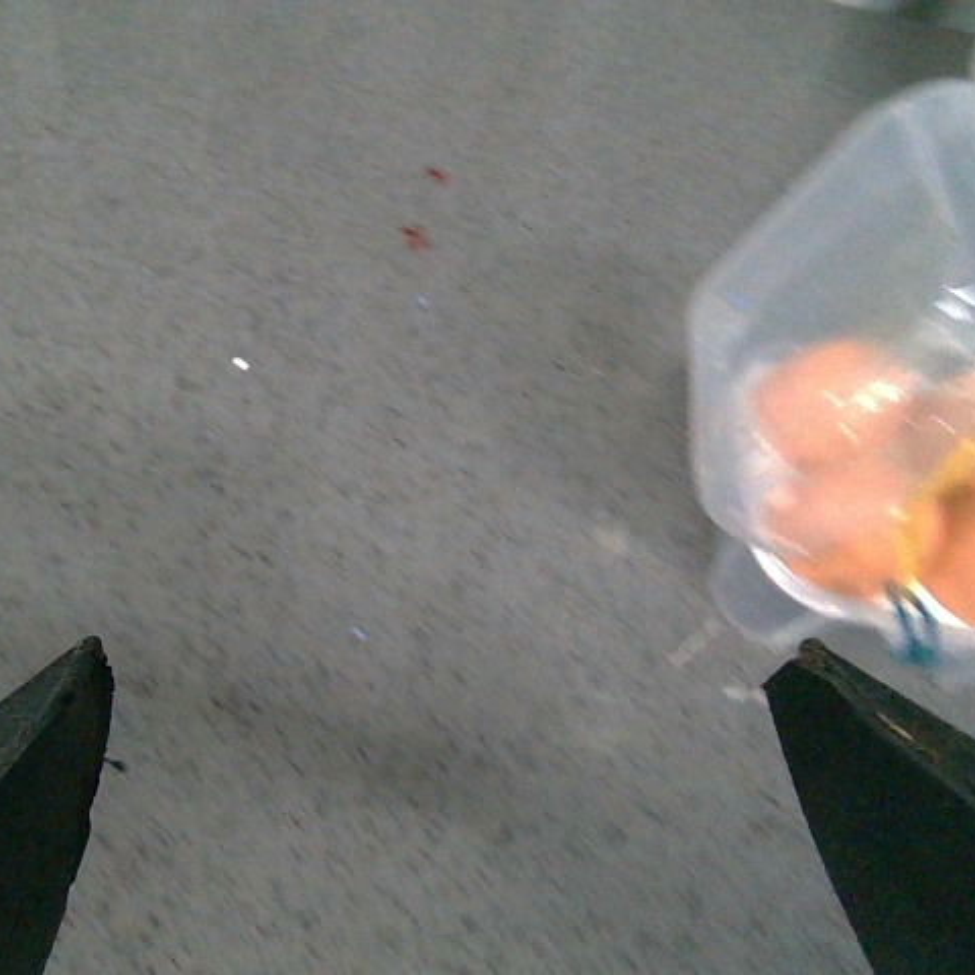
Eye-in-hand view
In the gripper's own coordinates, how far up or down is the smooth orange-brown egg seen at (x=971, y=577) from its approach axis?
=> Down 6.2cm
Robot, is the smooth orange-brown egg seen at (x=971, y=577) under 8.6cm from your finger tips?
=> No
